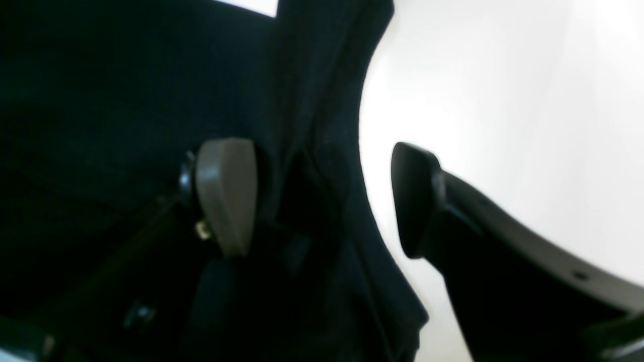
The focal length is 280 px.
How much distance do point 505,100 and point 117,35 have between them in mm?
209

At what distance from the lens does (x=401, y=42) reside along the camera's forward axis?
153mm

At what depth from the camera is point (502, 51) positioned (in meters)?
0.165

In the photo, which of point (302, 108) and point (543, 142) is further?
point (543, 142)

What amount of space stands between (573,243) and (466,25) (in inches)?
6.43

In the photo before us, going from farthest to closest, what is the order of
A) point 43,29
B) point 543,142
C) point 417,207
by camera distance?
point 543,142 → point 43,29 → point 417,207

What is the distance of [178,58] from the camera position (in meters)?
0.126

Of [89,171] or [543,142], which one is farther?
[543,142]

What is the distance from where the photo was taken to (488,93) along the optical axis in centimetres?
16.5

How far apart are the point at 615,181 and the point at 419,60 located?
0.171 meters

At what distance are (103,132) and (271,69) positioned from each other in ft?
0.267

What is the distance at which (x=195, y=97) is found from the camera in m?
0.127

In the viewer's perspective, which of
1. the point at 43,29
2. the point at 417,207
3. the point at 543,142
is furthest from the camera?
the point at 543,142

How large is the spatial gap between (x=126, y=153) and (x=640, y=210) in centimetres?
33.6

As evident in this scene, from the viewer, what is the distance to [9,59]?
0.121 m

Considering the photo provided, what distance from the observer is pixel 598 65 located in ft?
0.592

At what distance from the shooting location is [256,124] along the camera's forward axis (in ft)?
0.409

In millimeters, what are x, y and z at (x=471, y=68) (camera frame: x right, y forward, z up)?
(87, 161, 67)

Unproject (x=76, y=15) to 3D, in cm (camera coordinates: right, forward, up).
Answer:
(-11.1, 12.2, 7.5)

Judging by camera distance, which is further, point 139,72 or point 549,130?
point 549,130

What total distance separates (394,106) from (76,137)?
6.15 inches

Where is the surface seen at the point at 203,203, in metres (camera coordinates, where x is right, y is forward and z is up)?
(-0.034, 0.079, -0.006)

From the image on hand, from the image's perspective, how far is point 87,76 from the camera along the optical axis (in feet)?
0.405
